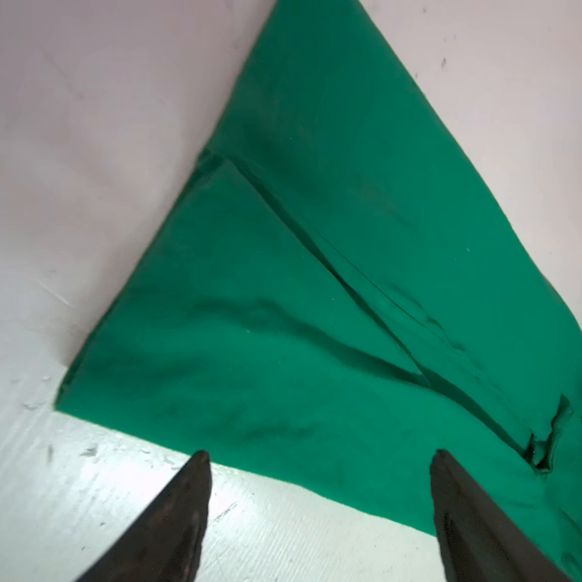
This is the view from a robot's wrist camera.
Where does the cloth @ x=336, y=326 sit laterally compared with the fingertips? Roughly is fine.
Right: 0.01 meters
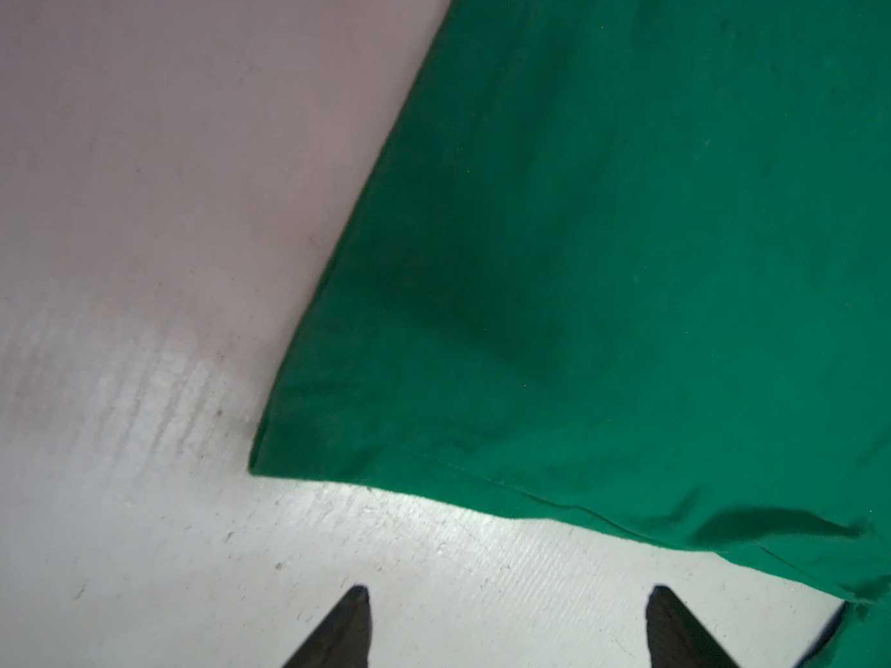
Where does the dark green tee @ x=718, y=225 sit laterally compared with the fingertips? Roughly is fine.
Right: 0.07 meters
